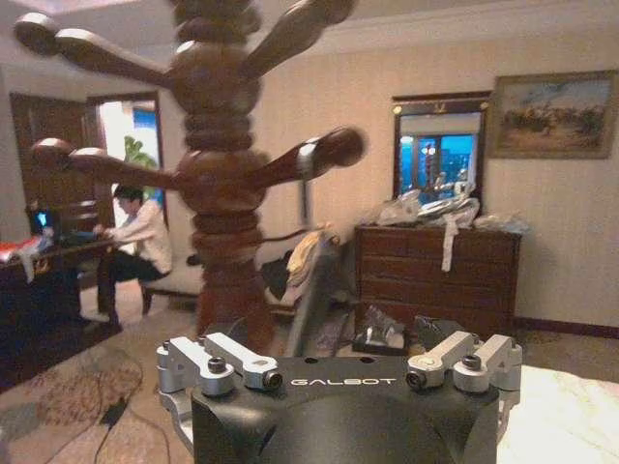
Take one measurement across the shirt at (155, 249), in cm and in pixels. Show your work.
Actual span: about 57.7 cm
Edges: (131, 216), (170, 269)
Span in pixels = sqrt((170 - 131)^2 + (269 - 216)^2) = 66 px
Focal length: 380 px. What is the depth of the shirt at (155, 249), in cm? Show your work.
Distance from the camera = focal length * actual span / span in pixels = 380 * 57.7 / 66 = 332.2 cm
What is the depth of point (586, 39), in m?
2.726
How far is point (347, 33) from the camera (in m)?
3.243
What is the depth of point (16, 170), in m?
3.827
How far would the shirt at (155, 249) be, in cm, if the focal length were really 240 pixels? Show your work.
Distance from the camera = focal length * actual span / span in pixels = 240 * 57.7 / 66 = 209.8 cm
